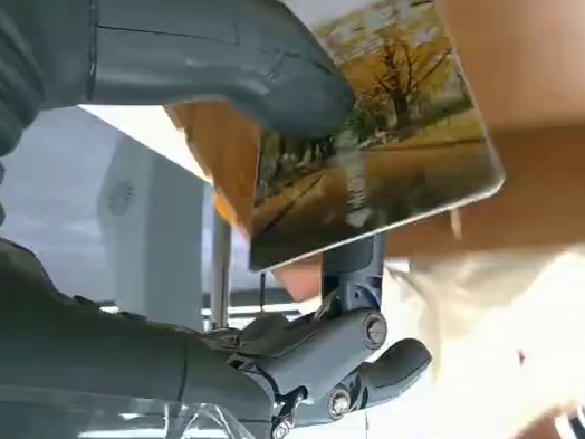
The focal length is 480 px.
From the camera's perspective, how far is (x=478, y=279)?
2.217 ft

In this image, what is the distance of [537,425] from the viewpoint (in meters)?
0.726

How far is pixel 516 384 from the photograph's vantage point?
0.688m

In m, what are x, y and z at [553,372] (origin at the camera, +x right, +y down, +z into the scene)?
(0.398, 0.233, 0.699)

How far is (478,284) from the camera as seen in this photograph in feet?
2.205

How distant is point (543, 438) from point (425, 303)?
1.001 feet

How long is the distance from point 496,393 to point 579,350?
0.153 metres

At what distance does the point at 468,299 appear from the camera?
667 mm

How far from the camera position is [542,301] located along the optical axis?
2.173 ft

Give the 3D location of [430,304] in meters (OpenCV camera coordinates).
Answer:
(0.198, 0.122, 0.676)

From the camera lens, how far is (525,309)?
2.167ft

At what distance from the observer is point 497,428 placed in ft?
2.316

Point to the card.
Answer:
[373, 150]
